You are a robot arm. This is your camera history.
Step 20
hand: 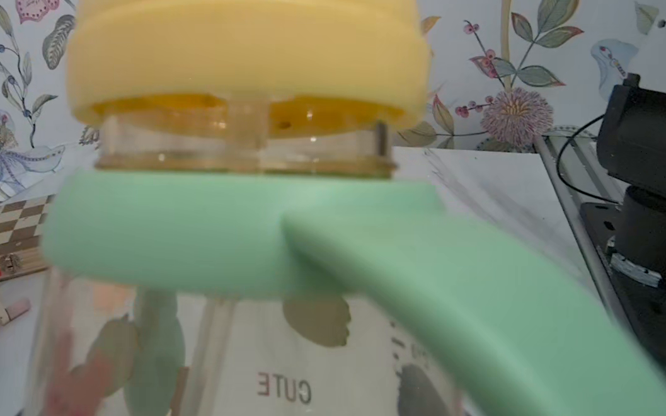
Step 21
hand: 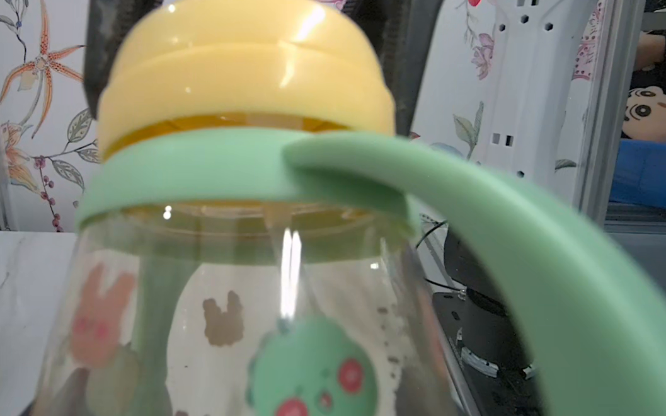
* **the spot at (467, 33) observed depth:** 26.2 inches
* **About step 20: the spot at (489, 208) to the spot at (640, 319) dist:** 6.7 inches
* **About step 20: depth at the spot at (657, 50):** 13.0 inches
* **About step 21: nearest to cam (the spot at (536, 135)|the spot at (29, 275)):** The spot at (536, 135)
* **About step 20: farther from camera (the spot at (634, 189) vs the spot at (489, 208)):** The spot at (489, 208)
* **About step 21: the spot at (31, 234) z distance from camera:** 25.4 inches
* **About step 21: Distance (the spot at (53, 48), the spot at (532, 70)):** 27.4 inches
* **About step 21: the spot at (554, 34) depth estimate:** 13.5 inches
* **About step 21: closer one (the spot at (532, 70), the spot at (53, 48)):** The spot at (532, 70)
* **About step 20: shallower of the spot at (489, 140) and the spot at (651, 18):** The spot at (651, 18)
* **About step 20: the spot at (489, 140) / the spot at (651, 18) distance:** 9.1 inches
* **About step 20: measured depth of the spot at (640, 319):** 14.4 inches
